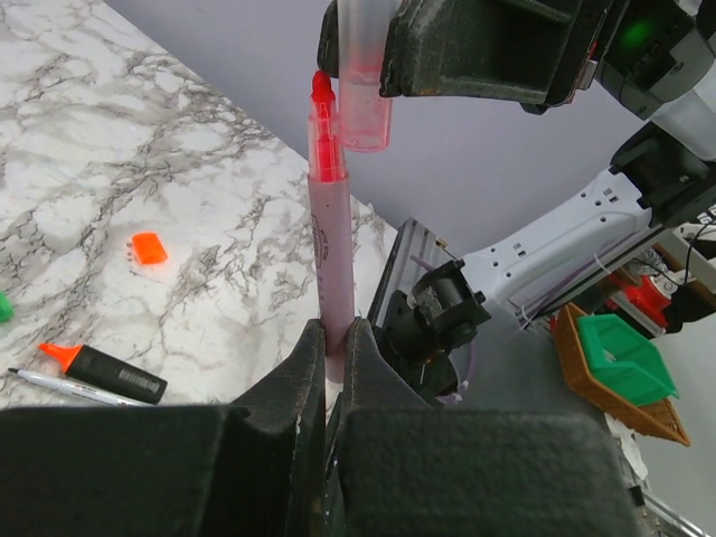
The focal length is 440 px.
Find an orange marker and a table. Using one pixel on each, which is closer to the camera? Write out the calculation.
Orange marker: pixel (106, 373), depth ≈ 35.0 cm
Table: pixel (134, 145), depth ≈ 53.9 cm
Depths: 35.0 < 53.9
Answer: orange marker
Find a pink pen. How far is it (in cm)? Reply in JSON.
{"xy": [332, 241], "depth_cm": 12.4}
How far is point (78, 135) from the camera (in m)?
0.498
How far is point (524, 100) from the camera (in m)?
0.140
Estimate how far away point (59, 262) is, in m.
0.397
